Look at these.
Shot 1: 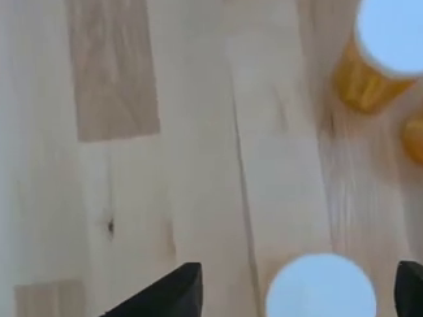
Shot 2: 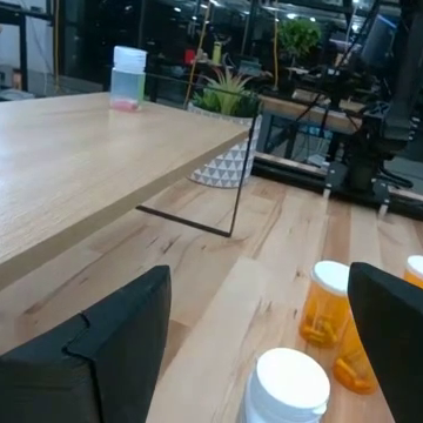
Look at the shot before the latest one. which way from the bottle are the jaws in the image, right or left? left
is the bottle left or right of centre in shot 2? left
